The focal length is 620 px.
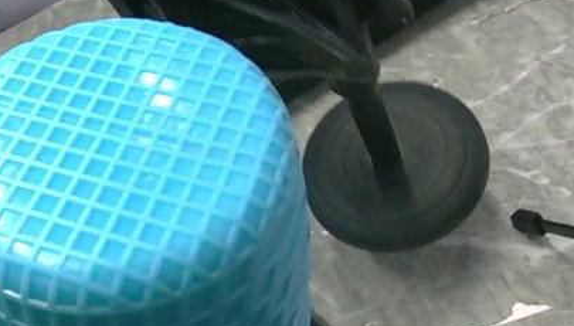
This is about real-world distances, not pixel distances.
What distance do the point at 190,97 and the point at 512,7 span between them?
0.487 metres

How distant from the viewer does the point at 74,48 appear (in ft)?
0.237

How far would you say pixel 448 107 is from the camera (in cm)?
37.6

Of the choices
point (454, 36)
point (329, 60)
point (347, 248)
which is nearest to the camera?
point (329, 60)

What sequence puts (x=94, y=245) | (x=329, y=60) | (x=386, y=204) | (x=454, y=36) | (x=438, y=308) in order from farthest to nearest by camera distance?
1. (x=454, y=36)
2. (x=438, y=308)
3. (x=386, y=204)
4. (x=329, y=60)
5. (x=94, y=245)

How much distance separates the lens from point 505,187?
43.4cm

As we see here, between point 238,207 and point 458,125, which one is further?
point 458,125

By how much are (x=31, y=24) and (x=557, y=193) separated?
56.8cm

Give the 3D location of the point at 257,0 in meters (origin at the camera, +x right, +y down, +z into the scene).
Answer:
(-0.013, -0.062, 0.246)

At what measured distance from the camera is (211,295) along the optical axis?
0.202 ft

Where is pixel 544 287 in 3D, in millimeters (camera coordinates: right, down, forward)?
(154, 76, 393)

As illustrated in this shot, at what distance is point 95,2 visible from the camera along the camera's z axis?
67.4 centimetres

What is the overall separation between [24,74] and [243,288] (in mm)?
36

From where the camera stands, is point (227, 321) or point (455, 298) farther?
point (455, 298)

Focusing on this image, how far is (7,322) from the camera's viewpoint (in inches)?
2.36

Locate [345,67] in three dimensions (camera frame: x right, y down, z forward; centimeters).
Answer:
(2.2, -3.8, 26.4)

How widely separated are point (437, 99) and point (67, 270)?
13.50 inches

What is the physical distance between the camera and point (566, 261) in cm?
39.8

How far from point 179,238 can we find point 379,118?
0.865 ft

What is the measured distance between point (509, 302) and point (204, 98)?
367 mm

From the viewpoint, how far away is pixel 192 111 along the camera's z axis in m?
0.068

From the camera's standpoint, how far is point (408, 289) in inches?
16.27
